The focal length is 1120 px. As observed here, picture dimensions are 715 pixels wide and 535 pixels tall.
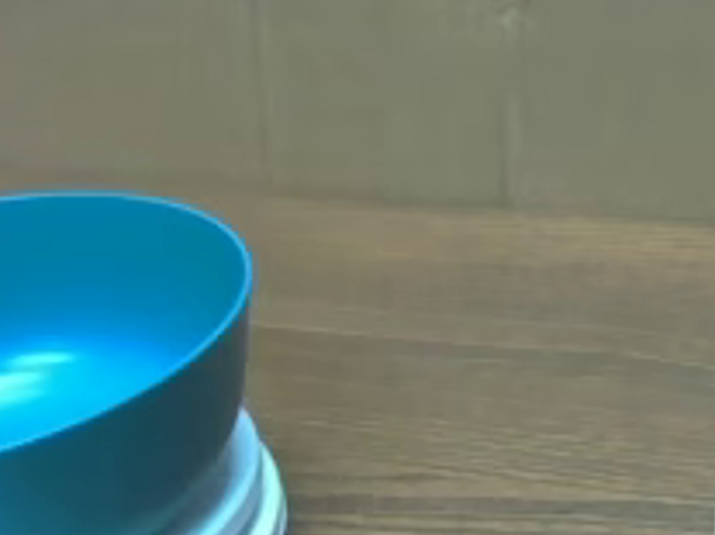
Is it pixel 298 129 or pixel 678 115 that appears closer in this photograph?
pixel 678 115

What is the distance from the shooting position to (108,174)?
2.433 feet

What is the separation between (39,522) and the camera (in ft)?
0.98

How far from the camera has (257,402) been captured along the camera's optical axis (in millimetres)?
485

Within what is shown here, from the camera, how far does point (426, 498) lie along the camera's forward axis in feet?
1.35

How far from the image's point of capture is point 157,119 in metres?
0.71

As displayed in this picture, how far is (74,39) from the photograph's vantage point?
710 millimetres

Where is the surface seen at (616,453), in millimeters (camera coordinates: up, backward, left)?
(-72, -421, -100)

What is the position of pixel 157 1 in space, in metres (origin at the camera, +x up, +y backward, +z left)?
(0.153, -0.678, 0.110)

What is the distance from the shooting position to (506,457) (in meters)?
0.43

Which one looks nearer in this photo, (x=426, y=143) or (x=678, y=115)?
(x=678, y=115)

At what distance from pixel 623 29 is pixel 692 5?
0.04m

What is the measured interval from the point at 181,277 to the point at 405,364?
0.13 meters

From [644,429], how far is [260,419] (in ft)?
0.51

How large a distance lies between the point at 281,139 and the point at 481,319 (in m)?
0.21

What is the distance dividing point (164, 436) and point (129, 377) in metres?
0.11

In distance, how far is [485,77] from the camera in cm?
62.0

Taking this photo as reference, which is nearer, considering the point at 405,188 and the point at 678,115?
the point at 678,115

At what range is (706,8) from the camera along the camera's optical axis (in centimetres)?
55.7

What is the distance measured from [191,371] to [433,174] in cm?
36.2

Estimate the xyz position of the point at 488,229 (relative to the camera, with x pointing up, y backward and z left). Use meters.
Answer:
(0.021, -0.622, -0.074)
